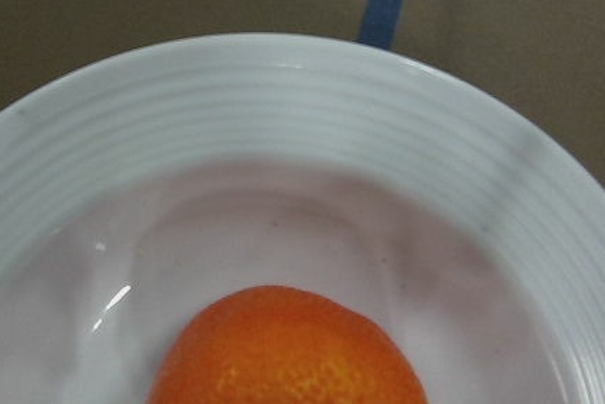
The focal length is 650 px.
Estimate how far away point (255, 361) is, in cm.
14.1
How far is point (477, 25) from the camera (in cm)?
18.9
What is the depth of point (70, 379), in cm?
17.5
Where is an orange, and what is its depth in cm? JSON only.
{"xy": [278, 379], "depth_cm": 13.8}
